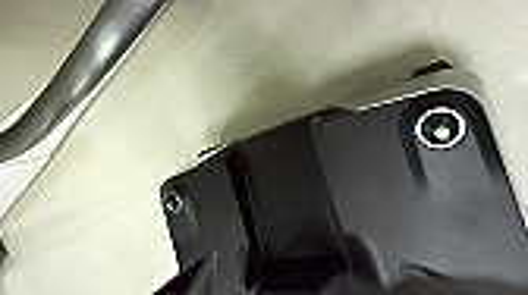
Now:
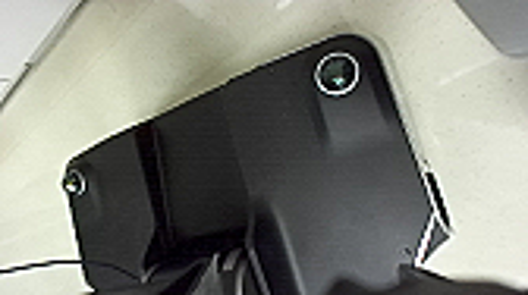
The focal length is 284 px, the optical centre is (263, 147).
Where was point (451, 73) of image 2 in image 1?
out of view
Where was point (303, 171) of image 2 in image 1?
[400, 214]
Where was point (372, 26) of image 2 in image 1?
[456, 45]
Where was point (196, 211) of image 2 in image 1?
[286, 235]
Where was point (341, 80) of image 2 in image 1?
[443, 134]
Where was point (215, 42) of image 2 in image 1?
[284, 59]
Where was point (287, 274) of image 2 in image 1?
out of view
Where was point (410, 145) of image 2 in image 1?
[517, 201]
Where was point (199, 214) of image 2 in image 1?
[289, 238]
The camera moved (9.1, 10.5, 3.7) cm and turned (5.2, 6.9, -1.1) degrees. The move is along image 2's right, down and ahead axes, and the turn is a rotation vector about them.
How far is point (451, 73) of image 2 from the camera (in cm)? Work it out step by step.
Match in image 1: out of view, so can't triangulate
Estimated depth ~ 54.2 cm
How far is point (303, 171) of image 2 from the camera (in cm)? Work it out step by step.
Match in image 1: (400, 214)
Lens distortion: small
Without the rotation = (400, 214) rotated by (-5.2, -6.9, 1.1) degrees = (361, 240)
Disparity in y = 240 - 171 = 69 px
Pixels from centre = 240 - 147 = 93 px
Depth = (focal length * move down - pixels from centre * move ahead) / disparity = (284 * 10.5 - 93 * 3.7) / 69 = (2982 - 344.1) / 69 = 2637.9 / 69 = 38.2 cm
